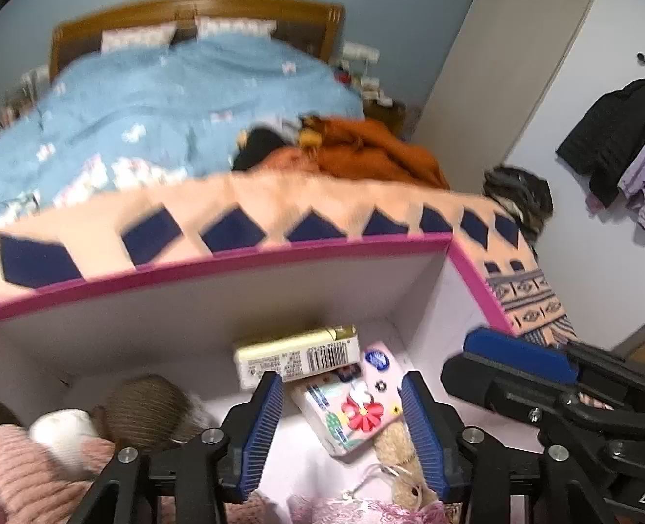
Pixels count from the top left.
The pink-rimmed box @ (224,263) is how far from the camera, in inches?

Maybe 5.2 in.

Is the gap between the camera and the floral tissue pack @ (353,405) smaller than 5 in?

nope

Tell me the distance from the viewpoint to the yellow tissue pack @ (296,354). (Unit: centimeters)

Somewhere near 16.7 cm.

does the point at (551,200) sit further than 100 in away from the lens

nope

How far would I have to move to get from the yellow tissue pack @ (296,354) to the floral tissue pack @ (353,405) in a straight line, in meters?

Approximately 0.049 m.

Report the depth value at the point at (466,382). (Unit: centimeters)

I'd estimate 9.3 cm.

